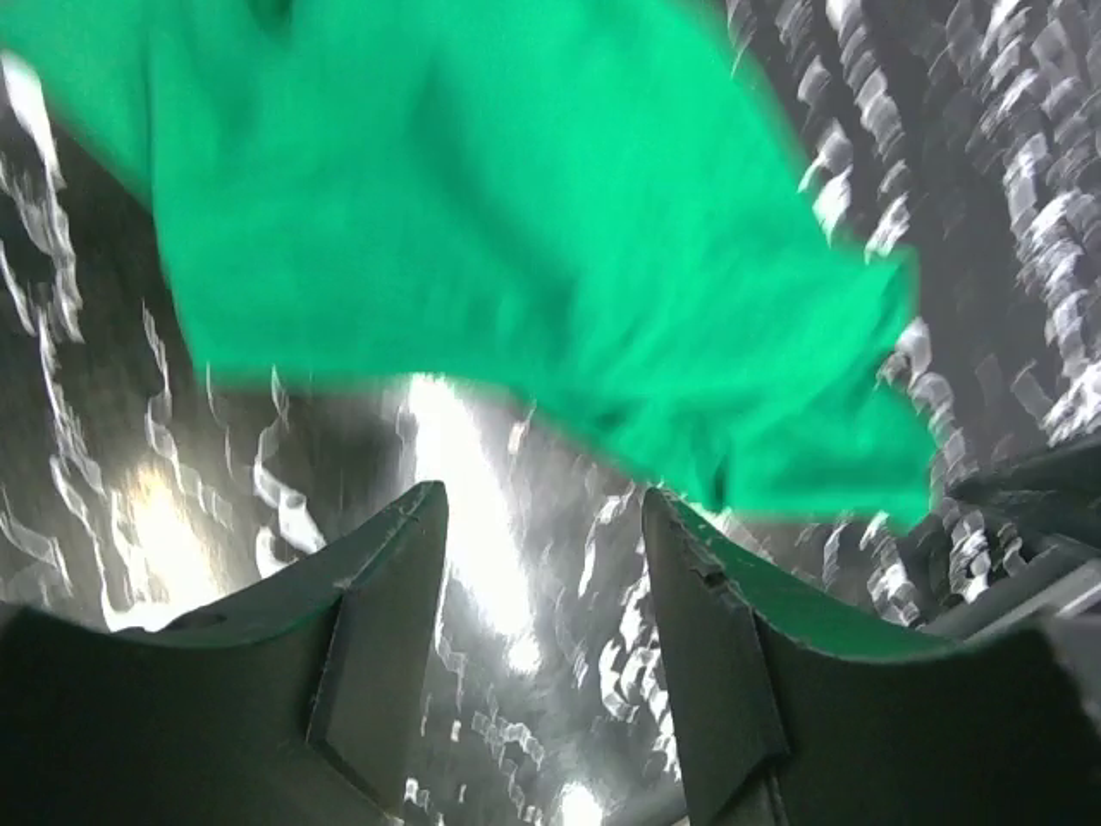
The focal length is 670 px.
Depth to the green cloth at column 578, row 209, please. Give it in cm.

roughly 25.9 cm

